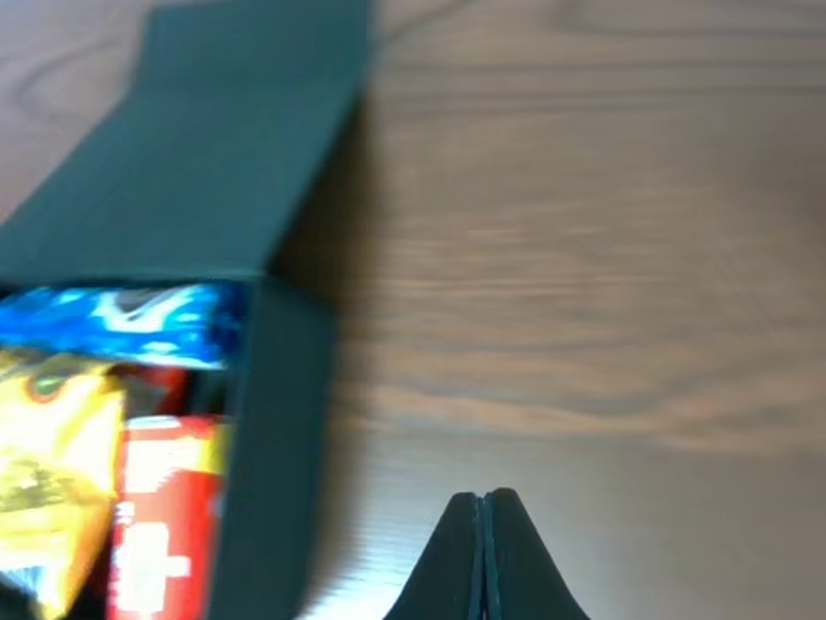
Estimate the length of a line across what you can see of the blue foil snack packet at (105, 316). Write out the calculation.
Physical size ≈ 3.6 cm
Edges: (105, 288), (105, 356)
Apparent size = 356 - 288 = 68 px
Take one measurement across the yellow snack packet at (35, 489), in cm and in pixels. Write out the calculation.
Physical size ≈ 11.8 cm
Edges: (16, 585), (62, 355)
Apparent size = √((62 - 16)² + (585 - 355)²) = 235 px
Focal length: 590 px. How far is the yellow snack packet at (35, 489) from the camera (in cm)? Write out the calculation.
Depth = focal length · physical size / apparent size = 590 · 11.8 / 235 = 29.6 cm
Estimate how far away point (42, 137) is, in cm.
45.6
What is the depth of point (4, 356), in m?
0.332
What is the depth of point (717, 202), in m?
0.312
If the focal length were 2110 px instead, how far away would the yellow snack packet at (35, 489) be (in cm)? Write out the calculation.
Depth = focal length · physical size / apparent size = 2110 · 11.8 / 235 = 105.9 cm
